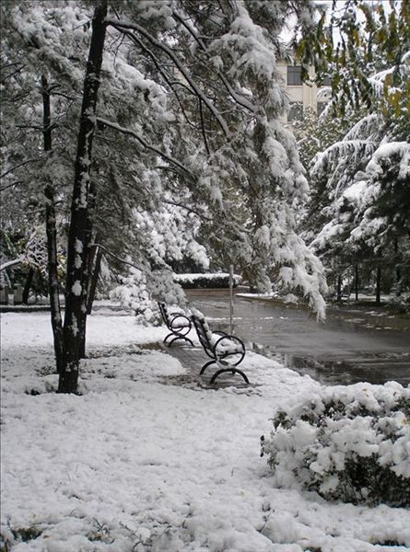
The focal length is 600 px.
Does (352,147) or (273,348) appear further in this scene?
(352,147)

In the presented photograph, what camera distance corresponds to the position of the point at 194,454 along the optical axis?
18.6 ft

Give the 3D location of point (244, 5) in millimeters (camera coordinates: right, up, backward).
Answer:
(448, 3058, -6812)

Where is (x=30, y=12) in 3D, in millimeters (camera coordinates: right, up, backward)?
(-2237, 3390, -7738)

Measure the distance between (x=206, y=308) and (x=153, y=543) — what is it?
80.0 feet

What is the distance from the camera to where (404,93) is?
448cm

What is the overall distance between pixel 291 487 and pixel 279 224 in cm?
380

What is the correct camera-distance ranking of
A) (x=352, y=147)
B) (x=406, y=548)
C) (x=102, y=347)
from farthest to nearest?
(x=352, y=147) → (x=102, y=347) → (x=406, y=548)

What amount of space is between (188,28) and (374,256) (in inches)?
763

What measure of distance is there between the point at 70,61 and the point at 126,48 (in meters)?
2.10

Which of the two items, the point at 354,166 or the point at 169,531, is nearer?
the point at 169,531

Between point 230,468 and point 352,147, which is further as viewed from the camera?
point 352,147

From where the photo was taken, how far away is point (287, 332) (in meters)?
17.9

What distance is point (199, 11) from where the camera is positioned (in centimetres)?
746

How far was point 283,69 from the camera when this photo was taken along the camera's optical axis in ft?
173

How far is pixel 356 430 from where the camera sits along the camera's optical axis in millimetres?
4484

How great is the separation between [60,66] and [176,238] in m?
16.0

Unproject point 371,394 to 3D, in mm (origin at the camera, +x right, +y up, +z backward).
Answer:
(1381, -980, -4988)

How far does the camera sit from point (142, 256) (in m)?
10.1

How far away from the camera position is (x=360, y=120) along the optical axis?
83.2ft

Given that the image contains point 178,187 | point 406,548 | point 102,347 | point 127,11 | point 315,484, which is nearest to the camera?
point 406,548

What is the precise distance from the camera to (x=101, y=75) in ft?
29.8

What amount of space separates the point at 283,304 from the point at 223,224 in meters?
23.0
